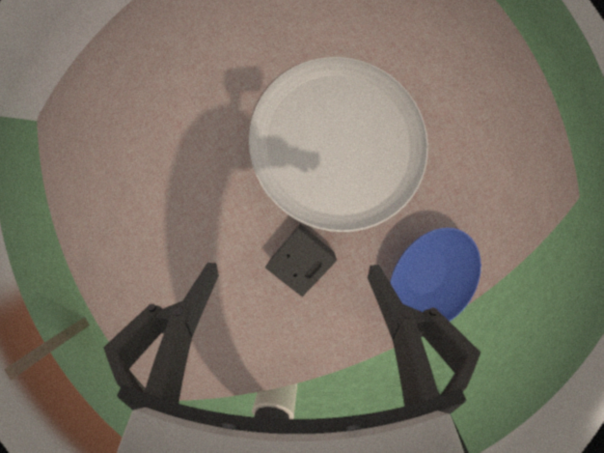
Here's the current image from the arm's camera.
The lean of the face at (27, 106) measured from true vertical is 0 degrees.
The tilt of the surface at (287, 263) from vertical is 90 degrees.
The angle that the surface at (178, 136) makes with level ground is 0 degrees.
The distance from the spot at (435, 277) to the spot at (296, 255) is 23 centimetres.
